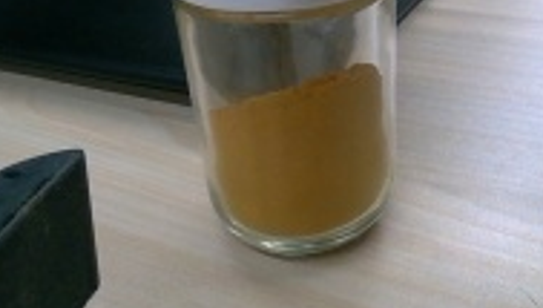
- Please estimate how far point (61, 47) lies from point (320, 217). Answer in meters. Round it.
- approximately 0.24 meters
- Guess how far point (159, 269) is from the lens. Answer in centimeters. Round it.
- approximately 22 centimeters
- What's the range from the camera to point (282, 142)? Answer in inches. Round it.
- approximately 8 inches
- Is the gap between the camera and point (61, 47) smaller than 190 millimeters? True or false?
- false
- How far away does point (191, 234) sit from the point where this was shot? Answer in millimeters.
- approximately 237 millimeters
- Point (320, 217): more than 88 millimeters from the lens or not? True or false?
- true
